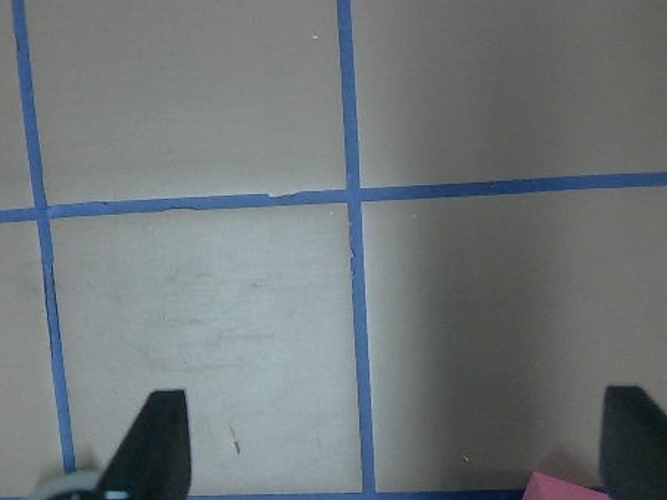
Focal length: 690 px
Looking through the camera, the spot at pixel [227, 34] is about 0.494 meters away.
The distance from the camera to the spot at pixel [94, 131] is 0.512 meters.
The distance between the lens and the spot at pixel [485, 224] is 0.499 meters.
